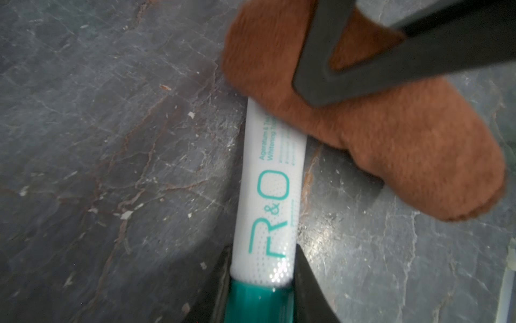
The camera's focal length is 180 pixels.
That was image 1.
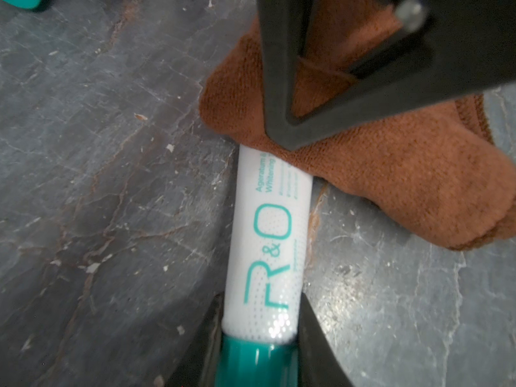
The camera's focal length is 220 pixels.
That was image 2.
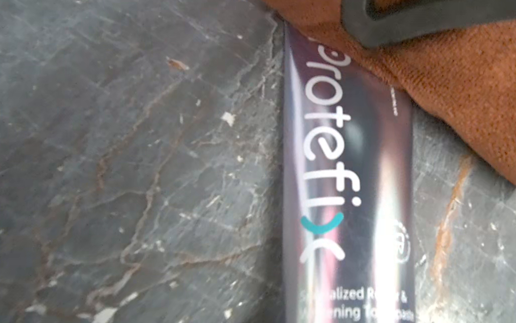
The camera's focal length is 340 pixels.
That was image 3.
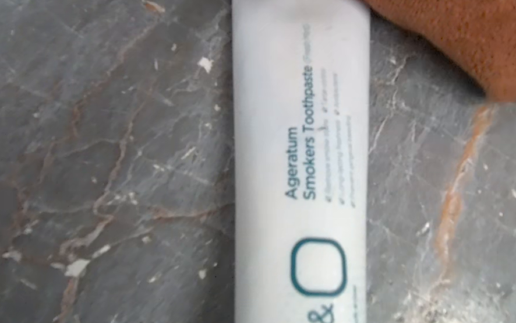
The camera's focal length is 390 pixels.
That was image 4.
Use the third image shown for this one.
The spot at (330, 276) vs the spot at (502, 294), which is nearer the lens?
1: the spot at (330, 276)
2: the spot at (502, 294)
1
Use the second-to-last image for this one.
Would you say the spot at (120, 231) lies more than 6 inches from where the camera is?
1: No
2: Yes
1
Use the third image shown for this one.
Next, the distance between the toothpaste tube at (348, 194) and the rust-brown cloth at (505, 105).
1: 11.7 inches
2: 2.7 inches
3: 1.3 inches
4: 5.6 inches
2
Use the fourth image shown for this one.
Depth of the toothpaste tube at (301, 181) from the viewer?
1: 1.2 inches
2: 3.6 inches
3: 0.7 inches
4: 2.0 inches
2
